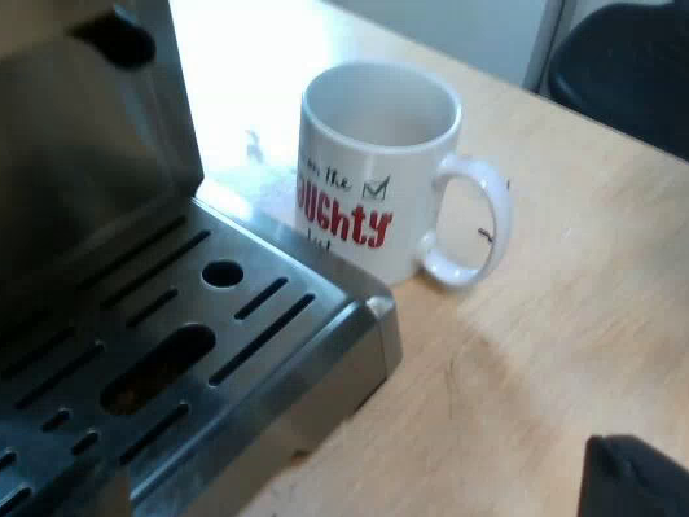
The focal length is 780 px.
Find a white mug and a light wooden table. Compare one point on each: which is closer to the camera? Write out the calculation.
White mug: at (355, 195), depth ≈ 38.2 cm
Light wooden table: at (569, 337), depth ≈ 42.3 cm
Depths: 38.2 < 42.3
Answer: white mug
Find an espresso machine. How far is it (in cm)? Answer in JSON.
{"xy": [167, 358], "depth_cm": 32.4}
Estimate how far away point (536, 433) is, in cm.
37.9
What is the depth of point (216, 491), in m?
0.295
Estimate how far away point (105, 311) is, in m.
0.330
